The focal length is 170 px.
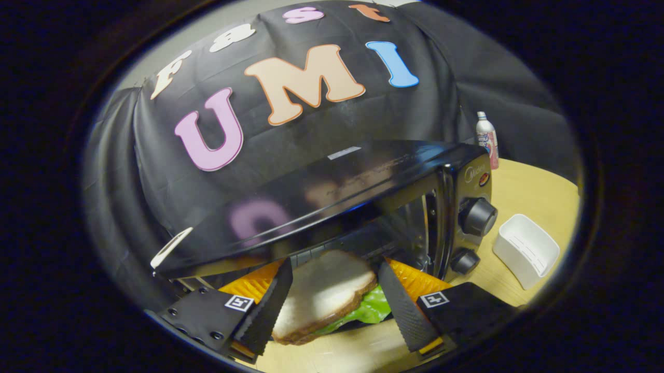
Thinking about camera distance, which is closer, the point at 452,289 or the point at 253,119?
the point at 452,289

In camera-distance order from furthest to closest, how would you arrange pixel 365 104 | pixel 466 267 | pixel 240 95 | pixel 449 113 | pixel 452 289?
1. pixel 449 113
2. pixel 365 104
3. pixel 240 95
4. pixel 466 267
5. pixel 452 289

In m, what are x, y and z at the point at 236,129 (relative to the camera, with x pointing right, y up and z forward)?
(-0.321, 0.241, 0.447)

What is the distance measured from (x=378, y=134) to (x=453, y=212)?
53.8 cm

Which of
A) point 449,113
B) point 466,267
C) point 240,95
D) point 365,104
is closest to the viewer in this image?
point 466,267

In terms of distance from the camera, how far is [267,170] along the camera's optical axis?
0.53 meters

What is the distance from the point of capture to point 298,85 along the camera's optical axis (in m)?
0.44

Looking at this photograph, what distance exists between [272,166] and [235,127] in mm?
205

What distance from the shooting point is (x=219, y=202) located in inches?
20.51

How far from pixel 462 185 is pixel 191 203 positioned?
77.2cm

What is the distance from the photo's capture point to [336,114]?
0.51m

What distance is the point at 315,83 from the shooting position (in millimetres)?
447

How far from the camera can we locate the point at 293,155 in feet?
1.73

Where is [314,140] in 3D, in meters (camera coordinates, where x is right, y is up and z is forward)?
(-0.068, 0.198, 0.524)

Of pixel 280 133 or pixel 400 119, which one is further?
pixel 400 119

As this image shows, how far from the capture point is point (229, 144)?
462mm

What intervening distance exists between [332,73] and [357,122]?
23.2cm

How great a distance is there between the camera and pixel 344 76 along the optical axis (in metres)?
0.46

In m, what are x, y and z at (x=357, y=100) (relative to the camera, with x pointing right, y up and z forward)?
(0.078, 0.370, 0.502)

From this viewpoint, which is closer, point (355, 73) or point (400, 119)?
point (355, 73)

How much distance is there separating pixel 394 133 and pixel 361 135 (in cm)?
13.3

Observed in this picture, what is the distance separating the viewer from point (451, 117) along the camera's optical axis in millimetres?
603

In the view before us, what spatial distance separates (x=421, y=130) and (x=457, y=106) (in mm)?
352
